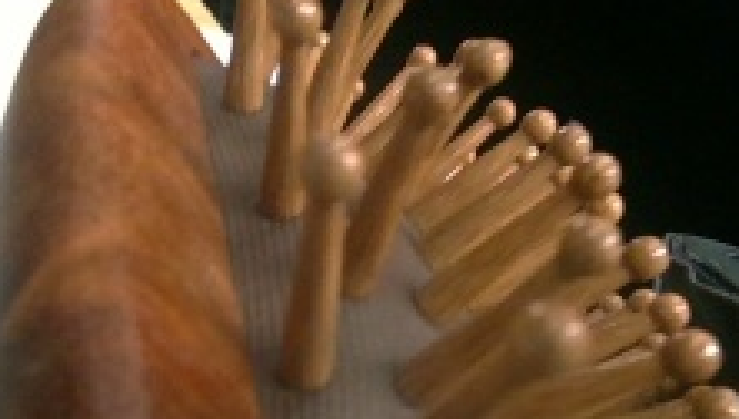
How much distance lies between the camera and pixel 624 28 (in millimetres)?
1036

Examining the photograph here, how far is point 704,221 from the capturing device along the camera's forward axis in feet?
3.281

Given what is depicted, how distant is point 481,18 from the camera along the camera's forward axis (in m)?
1.137

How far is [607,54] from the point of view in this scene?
104.9 cm

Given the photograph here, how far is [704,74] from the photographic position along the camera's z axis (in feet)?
3.246

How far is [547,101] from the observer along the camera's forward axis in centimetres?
109.3

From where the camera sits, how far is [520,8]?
1107 mm

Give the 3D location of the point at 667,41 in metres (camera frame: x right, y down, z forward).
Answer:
(0.409, -0.229, 1.009)

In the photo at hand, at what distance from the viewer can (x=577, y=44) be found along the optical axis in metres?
1.069

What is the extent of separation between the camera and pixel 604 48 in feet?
3.446
